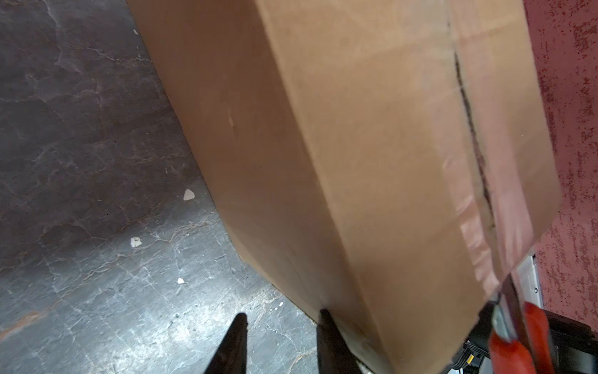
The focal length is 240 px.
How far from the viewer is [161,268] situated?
176 mm

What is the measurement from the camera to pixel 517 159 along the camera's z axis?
0.107 m

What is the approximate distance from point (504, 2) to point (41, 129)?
0.250 metres

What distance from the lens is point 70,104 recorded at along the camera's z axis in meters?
0.152

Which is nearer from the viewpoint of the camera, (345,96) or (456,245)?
(345,96)

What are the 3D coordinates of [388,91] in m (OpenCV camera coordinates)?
(0.022, -0.022, 0.062)

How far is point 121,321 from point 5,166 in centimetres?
11.8

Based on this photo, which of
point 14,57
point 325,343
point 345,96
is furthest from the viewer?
point 14,57

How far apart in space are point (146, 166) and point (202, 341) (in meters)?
0.138

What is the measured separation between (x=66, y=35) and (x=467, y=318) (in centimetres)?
26.4

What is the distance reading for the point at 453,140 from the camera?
7.8 cm

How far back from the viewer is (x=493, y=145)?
9.6cm

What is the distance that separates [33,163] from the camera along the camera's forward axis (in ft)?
0.461

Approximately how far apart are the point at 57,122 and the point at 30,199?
49 millimetres

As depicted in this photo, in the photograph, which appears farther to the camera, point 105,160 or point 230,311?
point 230,311

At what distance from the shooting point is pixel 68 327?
0.146 meters

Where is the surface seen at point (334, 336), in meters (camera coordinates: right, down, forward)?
(0.011, 0.045, 0.079)

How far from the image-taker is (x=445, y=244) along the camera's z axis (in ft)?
0.260

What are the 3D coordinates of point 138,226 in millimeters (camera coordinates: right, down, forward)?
(-119, 27, 169)

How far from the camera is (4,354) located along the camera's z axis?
0.130m

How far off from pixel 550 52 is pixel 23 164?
0.757 metres

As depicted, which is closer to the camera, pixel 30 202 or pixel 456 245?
pixel 456 245

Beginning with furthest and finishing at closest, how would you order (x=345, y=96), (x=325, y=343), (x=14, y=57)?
(x=14, y=57) → (x=325, y=343) → (x=345, y=96)
